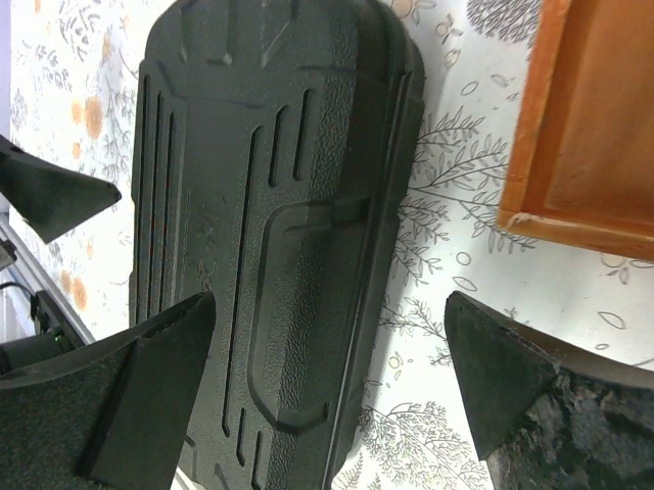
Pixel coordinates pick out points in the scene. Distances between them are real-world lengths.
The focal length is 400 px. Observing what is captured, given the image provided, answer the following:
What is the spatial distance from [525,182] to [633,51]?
6.5 cm

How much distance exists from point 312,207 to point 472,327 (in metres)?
0.067

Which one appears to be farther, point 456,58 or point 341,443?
point 341,443

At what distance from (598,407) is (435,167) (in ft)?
0.436

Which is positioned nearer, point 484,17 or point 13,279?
point 484,17

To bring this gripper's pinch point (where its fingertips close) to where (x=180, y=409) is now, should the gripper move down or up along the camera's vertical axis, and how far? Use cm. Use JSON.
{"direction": "down", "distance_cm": 2.8}

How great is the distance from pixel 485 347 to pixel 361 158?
0.076 meters

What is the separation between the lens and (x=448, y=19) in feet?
0.556

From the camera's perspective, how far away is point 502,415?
0.325ft

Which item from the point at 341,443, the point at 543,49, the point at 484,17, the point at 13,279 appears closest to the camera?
the point at 543,49

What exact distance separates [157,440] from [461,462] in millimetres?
149

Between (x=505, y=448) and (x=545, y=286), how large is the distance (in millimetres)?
82

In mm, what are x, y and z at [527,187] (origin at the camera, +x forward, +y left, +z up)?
(117, -58, 18)

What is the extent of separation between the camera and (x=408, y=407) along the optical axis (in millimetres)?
204

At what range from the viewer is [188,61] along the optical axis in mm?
174

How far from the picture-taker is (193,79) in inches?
6.80

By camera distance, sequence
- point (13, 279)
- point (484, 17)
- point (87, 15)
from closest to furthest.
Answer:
1. point (484, 17)
2. point (87, 15)
3. point (13, 279)

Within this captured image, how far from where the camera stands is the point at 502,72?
15.9 cm

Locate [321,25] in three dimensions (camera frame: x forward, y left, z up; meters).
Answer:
(0.131, 0.003, 0.074)

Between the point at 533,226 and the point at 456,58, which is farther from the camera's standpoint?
the point at 456,58

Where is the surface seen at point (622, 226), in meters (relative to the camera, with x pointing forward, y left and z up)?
(0.116, -0.086, 0.007)

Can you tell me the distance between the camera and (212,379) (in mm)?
190

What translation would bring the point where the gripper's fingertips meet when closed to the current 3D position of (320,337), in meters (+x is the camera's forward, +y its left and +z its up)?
(0.011, 0.003, -0.016)

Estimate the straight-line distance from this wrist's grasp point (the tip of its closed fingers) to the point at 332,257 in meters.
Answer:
0.016

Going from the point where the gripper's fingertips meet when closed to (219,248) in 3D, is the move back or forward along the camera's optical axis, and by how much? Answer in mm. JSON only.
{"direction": "forward", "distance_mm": 26}

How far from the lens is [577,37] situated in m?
0.123

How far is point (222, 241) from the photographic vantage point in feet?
0.569
